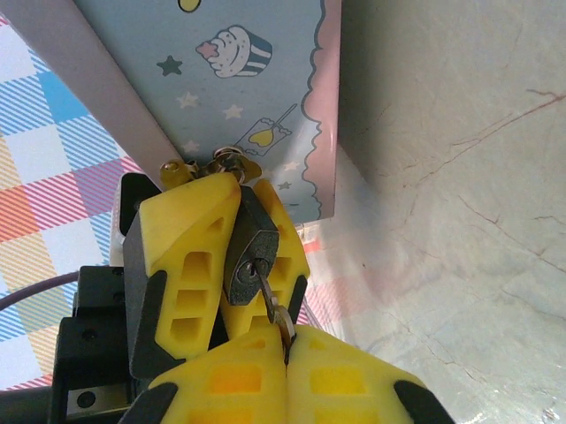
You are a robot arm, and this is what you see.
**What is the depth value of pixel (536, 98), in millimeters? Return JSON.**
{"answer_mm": 77}

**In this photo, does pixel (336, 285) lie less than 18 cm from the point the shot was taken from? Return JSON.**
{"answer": false}

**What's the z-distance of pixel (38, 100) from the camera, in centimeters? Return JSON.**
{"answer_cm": 60.4}

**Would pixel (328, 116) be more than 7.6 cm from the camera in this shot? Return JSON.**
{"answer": true}

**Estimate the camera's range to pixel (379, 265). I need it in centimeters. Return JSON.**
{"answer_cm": 20.5}

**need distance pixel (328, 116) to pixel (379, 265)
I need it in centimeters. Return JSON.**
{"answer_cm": 11.1}

